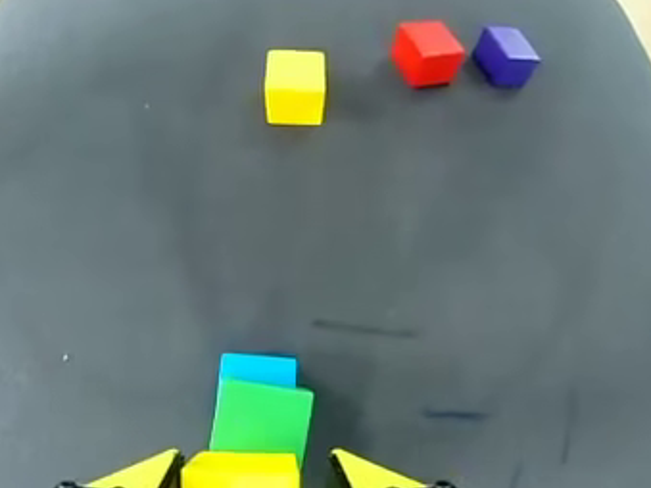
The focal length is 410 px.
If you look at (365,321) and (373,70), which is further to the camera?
(373,70)

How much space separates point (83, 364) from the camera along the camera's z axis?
16.8cm

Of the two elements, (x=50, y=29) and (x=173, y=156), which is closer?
(x=173, y=156)

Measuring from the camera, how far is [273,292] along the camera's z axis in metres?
0.189

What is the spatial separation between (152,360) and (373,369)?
105 millimetres

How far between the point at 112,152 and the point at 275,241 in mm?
110

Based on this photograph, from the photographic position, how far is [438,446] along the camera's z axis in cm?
17.2

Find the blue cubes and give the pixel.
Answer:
(256, 371)

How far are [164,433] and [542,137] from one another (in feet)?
0.924

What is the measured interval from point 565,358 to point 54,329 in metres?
0.276

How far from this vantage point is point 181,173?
20.5cm

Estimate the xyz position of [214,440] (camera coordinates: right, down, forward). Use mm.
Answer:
(-34, 61, 113)

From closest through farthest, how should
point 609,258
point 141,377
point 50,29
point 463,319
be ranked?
1. point 141,377
2. point 463,319
3. point 609,258
4. point 50,29

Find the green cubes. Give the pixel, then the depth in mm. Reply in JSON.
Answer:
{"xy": [260, 421], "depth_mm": 116}

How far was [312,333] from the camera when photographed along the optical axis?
18.4cm

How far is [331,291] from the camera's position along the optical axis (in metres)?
0.192

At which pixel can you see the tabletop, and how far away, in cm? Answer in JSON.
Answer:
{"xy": [450, 208], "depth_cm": 21.1}

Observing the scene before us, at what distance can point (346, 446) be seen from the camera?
0.169 meters

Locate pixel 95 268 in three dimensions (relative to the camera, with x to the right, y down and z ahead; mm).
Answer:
(-117, 9, 185)

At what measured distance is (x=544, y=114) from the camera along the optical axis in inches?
9.60
